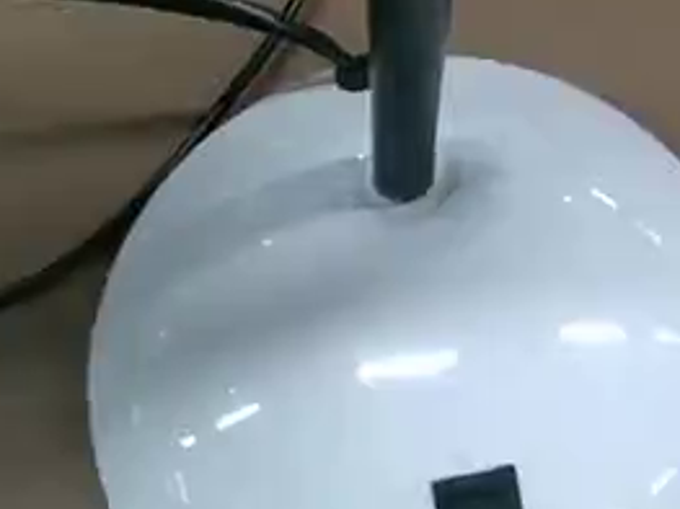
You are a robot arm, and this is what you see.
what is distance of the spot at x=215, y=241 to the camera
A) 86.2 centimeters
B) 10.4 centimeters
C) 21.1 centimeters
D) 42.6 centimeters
C
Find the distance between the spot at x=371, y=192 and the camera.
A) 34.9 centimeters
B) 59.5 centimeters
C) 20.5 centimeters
C
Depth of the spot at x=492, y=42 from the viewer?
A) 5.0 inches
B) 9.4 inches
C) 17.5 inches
B
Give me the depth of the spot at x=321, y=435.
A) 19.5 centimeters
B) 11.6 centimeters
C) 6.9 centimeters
A
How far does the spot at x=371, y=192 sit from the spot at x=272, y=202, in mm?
21 millimeters
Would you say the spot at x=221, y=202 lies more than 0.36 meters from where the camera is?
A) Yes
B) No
B
